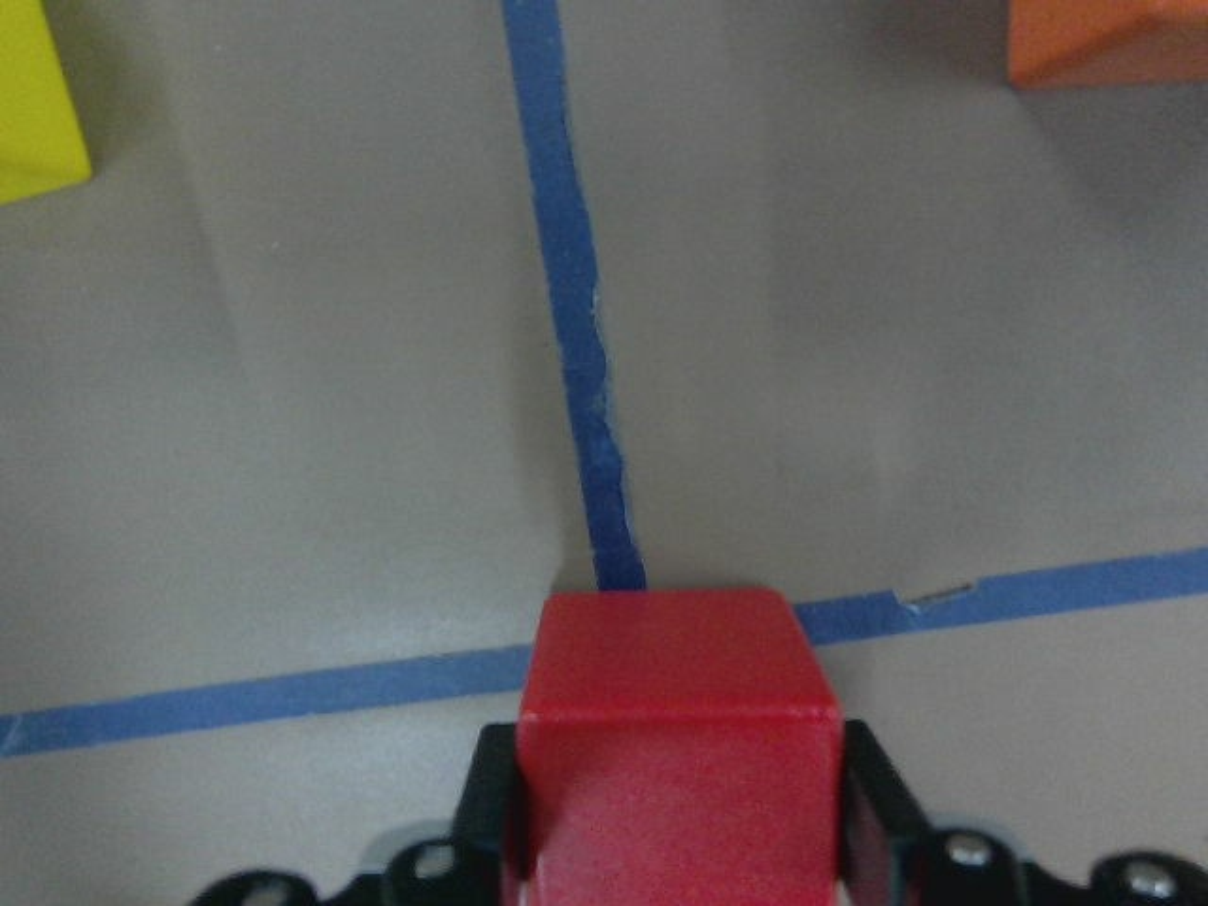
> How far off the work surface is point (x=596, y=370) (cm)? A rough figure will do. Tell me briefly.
Its height is 0 centimetres.
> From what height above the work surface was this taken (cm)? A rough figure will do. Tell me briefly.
The camera is at 17 centimetres.
